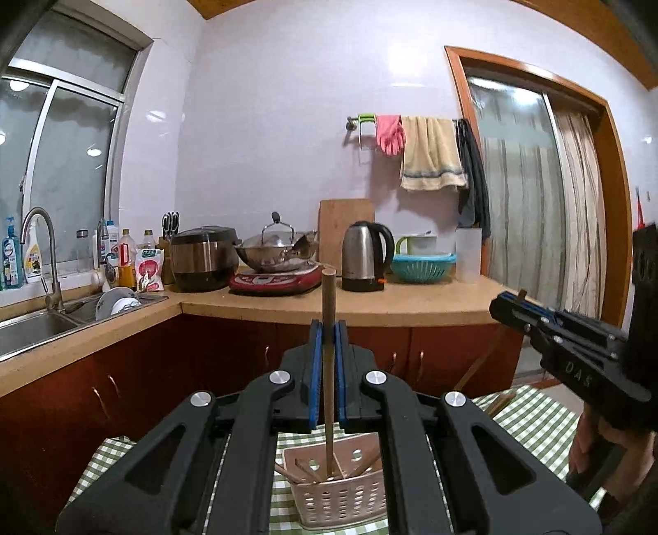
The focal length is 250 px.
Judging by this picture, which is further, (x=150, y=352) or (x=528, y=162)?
(x=528, y=162)

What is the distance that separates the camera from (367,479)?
19.4 centimetres

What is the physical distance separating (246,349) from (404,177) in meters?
0.923

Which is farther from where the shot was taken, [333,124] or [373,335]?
[333,124]

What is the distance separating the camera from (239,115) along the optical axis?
3.952 feet

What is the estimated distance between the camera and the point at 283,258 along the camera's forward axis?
0.859 meters

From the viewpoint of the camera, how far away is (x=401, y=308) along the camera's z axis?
25.10 inches

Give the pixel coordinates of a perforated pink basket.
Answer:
[341,494]

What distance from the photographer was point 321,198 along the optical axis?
1182mm

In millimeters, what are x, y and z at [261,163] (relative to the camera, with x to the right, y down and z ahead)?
(-354, -535, 1214)

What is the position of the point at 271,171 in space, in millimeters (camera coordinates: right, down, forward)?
(-296, -480, 1210)

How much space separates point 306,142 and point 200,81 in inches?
39.72

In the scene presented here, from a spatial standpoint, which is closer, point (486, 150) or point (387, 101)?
point (387, 101)

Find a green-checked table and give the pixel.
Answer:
[531, 416]

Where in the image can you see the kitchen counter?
(411, 304)

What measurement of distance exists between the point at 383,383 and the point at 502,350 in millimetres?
723

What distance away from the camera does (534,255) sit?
1237 mm

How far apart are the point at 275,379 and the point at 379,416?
0.036m

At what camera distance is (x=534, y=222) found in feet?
3.984

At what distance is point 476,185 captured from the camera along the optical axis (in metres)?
0.944
